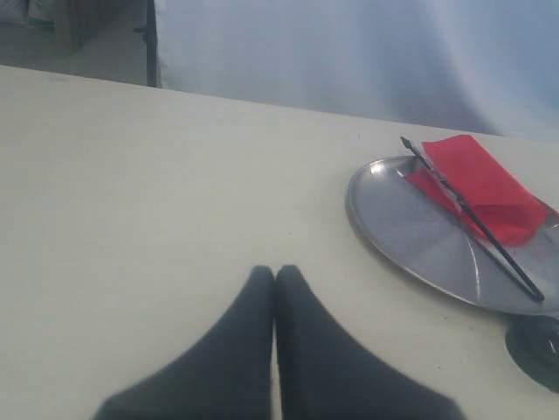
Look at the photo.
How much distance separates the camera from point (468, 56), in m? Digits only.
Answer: 0.92
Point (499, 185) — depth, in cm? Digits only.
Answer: 51
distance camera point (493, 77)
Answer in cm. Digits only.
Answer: 94
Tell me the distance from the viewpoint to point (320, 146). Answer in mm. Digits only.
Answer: 577
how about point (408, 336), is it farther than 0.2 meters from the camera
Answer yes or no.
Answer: Yes.
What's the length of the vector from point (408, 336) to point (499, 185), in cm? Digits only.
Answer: 26
